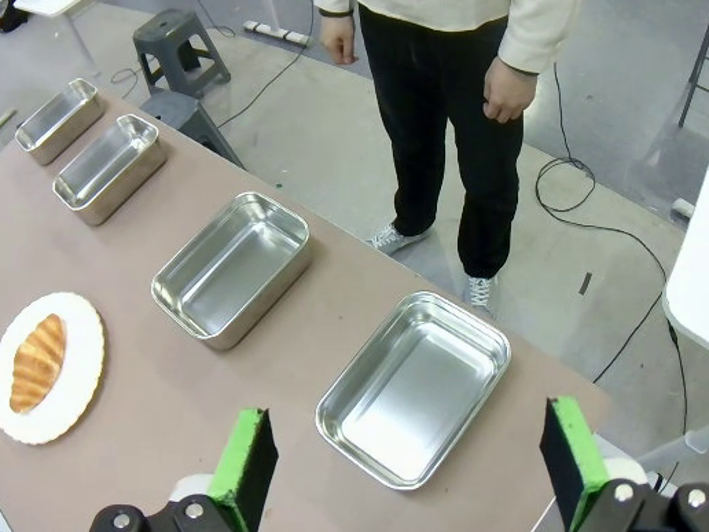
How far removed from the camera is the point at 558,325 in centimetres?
145.2

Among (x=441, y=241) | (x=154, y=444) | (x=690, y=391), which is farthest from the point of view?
(x=441, y=241)

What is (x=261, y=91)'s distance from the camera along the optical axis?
231.0 centimetres

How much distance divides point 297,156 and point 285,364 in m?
1.597

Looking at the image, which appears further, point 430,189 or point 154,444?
point 430,189

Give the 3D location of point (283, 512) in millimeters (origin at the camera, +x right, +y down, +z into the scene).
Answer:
(-75, 251, 462)

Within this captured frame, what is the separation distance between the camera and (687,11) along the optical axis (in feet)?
7.627

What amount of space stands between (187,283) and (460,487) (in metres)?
0.409

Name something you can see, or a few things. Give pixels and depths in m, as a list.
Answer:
- container (415, 386): 0.515 m
- bread (37, 362): 0.551 m

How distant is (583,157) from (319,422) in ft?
5.677

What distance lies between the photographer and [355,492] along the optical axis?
46.3 centimetres

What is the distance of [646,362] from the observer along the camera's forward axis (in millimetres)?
1337

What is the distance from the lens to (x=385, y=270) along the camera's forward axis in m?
0.594

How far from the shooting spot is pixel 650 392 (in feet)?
4.214

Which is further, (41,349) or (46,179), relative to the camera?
(46,179)

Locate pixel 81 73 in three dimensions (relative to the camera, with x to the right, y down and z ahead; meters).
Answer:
(-1.773, -1.243, 2.705)

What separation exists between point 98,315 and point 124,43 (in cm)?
298.8

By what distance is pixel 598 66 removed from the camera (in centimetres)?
207.4
